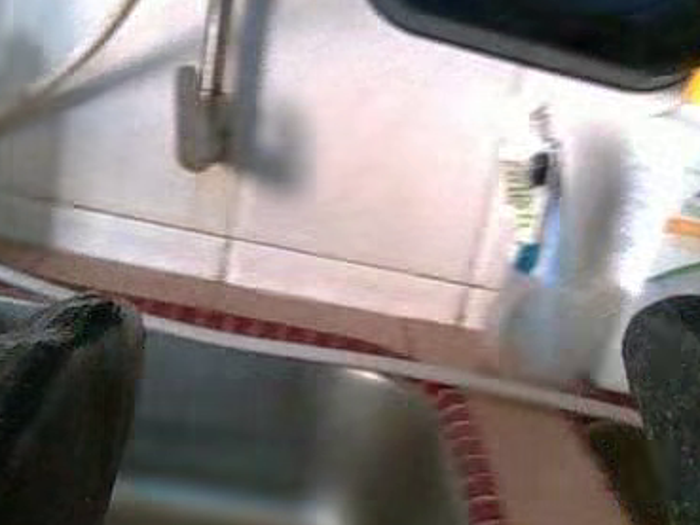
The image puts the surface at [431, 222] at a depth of 0.58 m.
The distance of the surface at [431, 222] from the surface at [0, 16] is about 0.35 m.
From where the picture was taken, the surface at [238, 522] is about 0.53 m away.
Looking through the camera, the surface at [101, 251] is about 0.58 m away.
